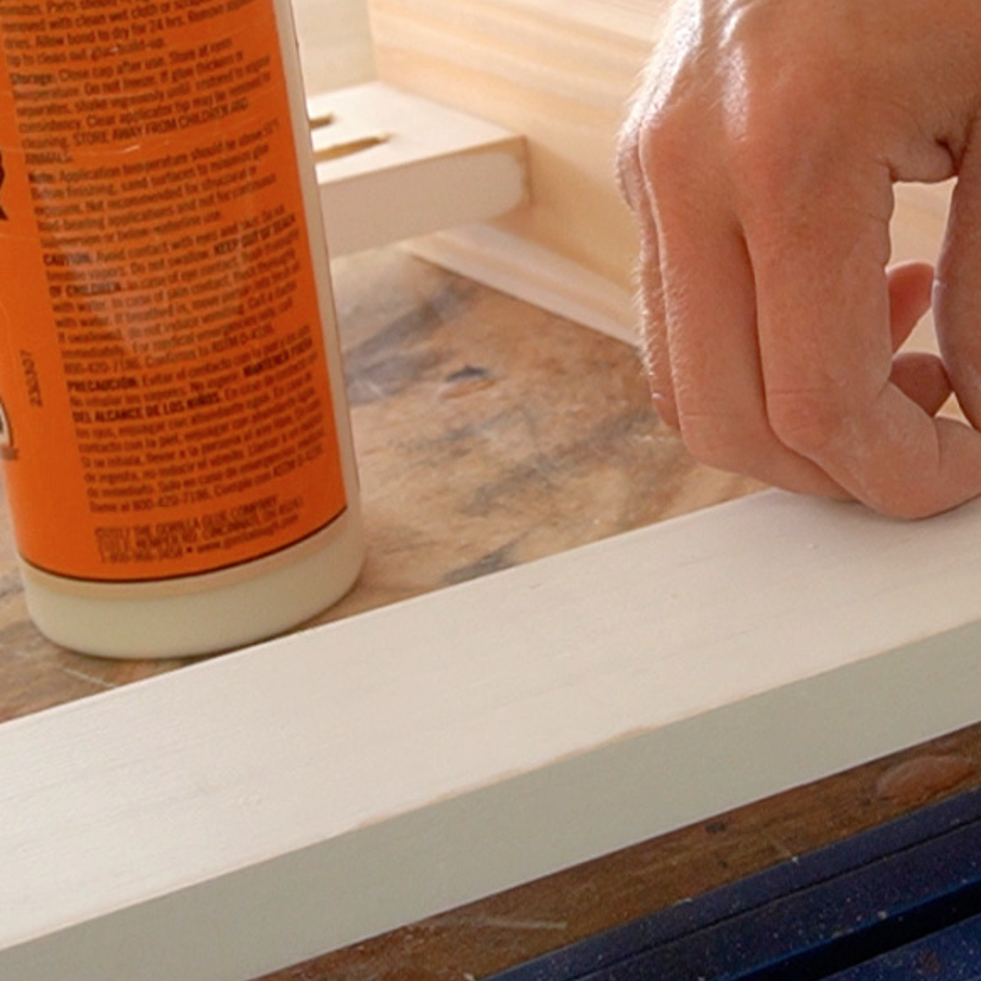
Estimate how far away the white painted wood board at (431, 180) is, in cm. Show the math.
Endpoints: (314, 169), (527, 169)
Real size: about 5.4 cm
Apparent size = 527 - 314 = 213 px
Focal length: about 4480 px
Depth = focal length * real size / apparent size = 4480 * 5.4 / 213 = 113.6 cm
